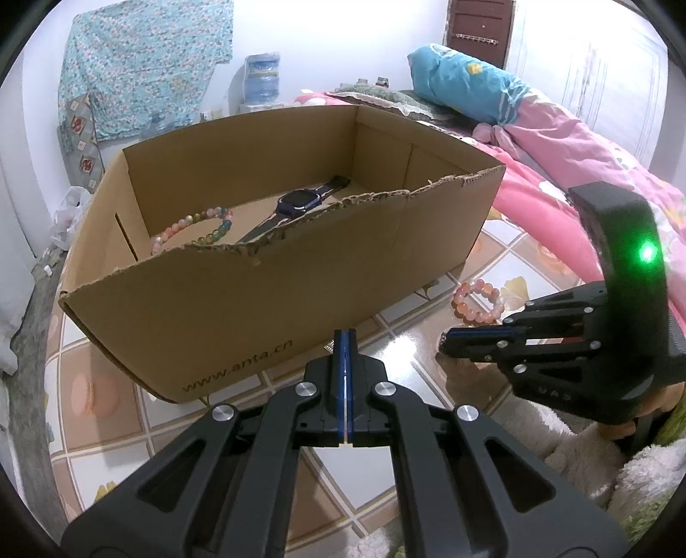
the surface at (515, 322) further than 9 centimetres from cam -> yep
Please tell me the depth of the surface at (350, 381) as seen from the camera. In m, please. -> 0.086 metres from the camera.
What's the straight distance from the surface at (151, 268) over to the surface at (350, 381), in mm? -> 78 millimetres or so.
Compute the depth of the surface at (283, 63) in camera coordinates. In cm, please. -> Close to 147.4 centimetres.
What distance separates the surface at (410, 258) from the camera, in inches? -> Maybe 6.9 inches.
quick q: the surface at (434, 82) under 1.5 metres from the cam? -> yep
